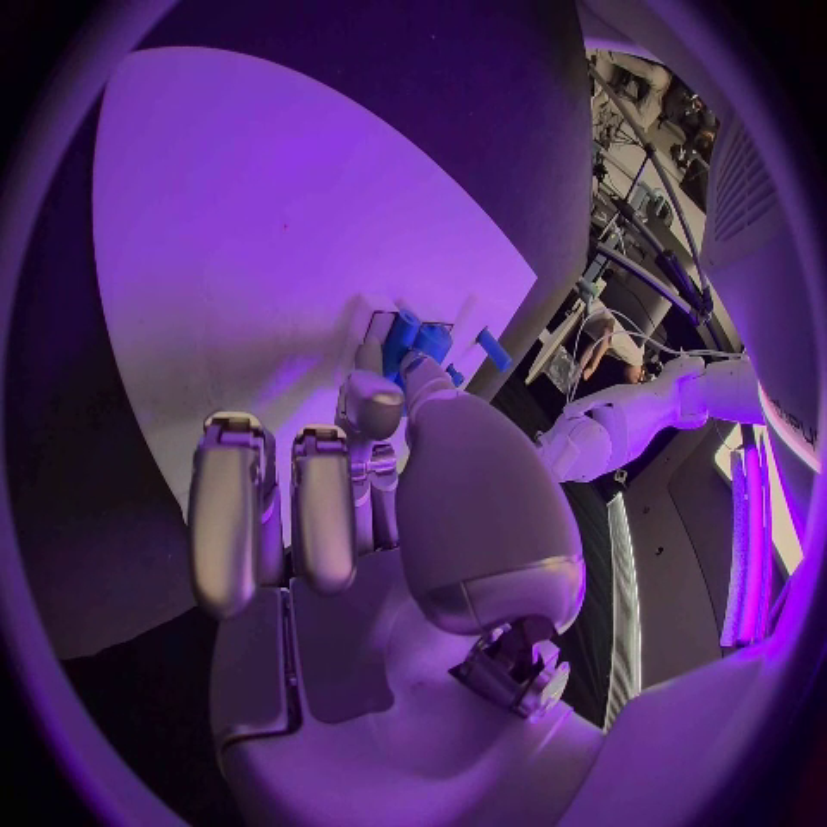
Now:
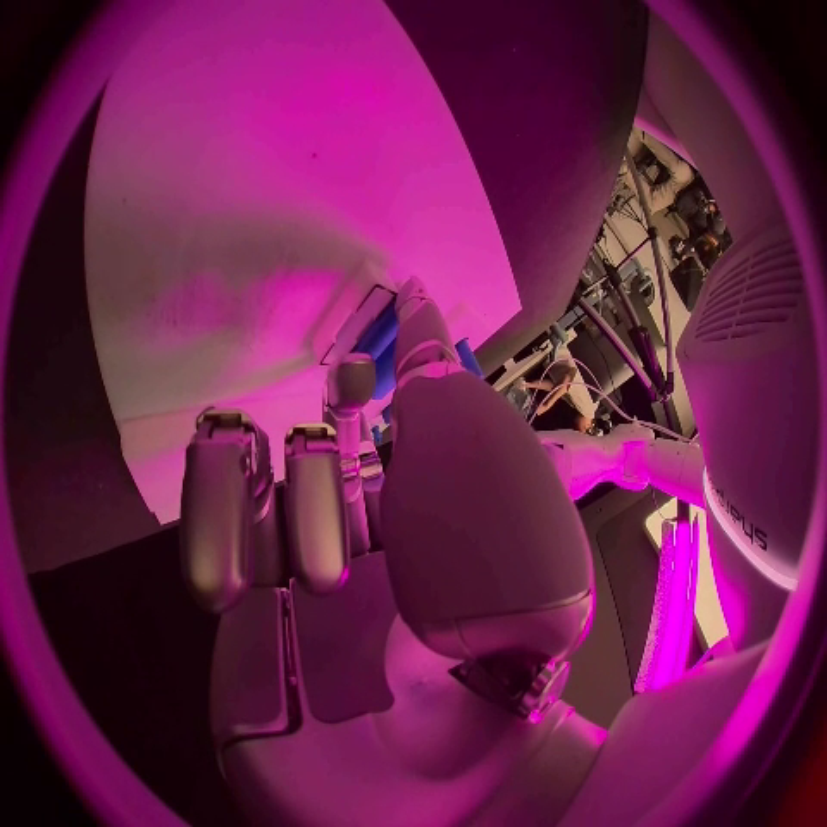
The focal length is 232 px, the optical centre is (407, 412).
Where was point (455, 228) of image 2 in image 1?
[440, 229]
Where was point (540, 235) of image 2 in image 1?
[532, 199]
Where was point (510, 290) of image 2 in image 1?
[519, 265]
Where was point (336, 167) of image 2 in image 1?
[309, 228]
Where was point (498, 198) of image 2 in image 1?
[475, 183]
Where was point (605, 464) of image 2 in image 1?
[661, 409]
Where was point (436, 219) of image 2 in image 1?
[418, 230]
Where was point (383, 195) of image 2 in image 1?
[359, 232]
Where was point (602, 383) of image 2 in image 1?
[641, 325]
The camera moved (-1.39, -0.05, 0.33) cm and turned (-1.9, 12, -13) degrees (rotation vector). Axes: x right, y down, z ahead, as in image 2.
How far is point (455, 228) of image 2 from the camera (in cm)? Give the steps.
Same point in image 1: (440, 229)
Lens distortion: too large to triangulate
Estimated depth ≈ 11.6 cm
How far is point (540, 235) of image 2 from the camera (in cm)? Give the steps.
Same point in image 1: (532, 199)
Lens distortion: too large to triangulate
Estimated depth ≈ 16.6 cm
